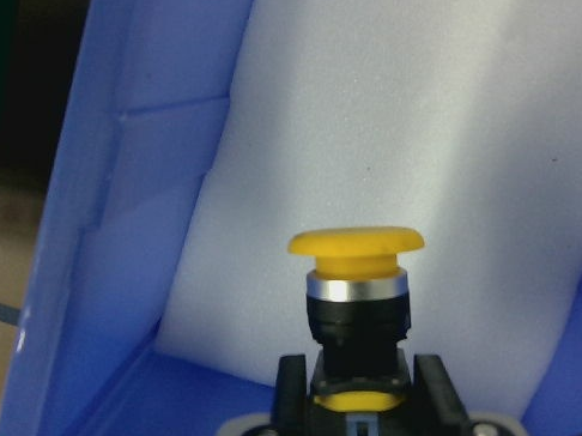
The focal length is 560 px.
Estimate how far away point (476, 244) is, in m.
0.246
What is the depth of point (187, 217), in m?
0.244
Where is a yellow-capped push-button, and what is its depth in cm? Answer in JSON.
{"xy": [349, 253], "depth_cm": 14.9}
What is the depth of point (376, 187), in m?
0.244
